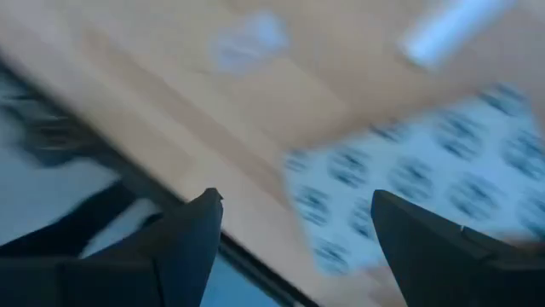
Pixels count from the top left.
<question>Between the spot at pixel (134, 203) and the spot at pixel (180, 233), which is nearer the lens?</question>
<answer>The spot at pixel (180, 233)</answer>
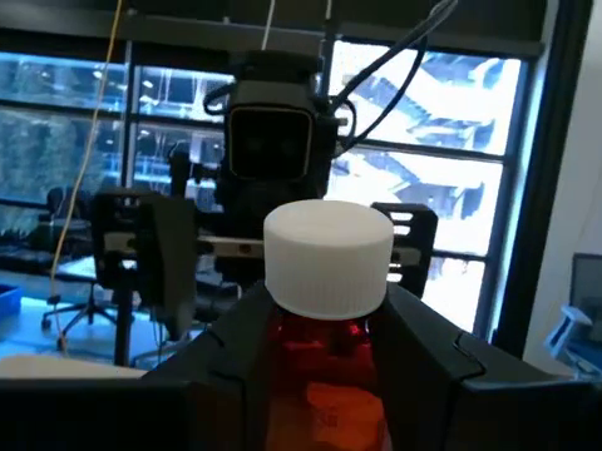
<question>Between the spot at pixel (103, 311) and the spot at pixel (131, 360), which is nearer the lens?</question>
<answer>The spot at pixel (131, 360)</answer>
